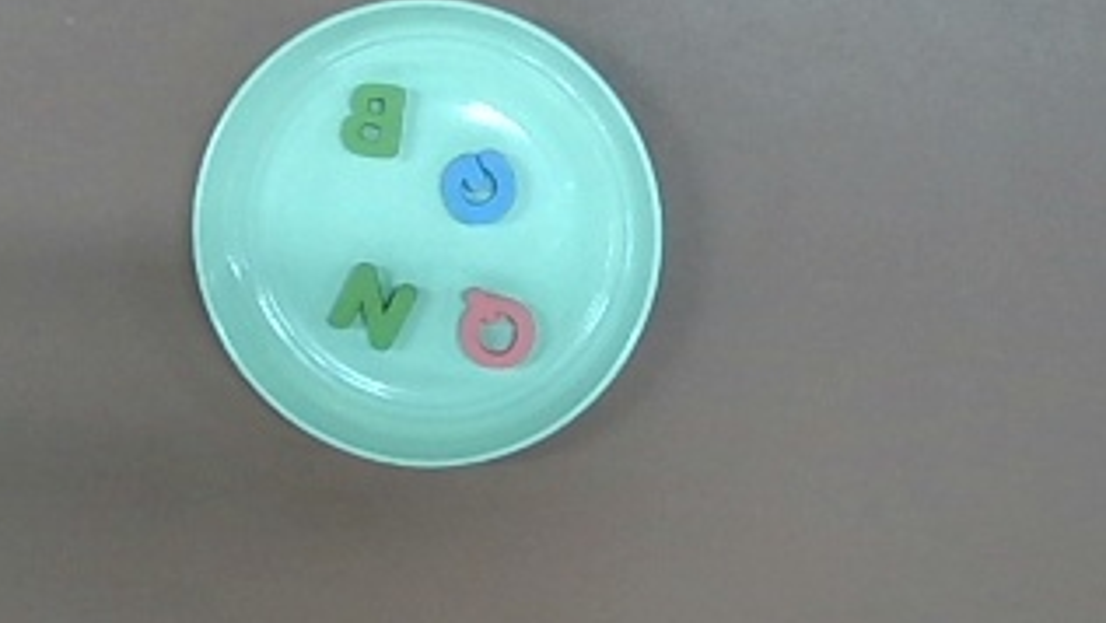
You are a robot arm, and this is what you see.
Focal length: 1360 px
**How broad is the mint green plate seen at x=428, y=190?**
For the mint green plate seen at x=428, y=190, the width is 19.7 centimetres.

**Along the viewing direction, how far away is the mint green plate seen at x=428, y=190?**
The distance from the camera to the mint green plate seen at x=428, y=190 is 58.9 centimetres.

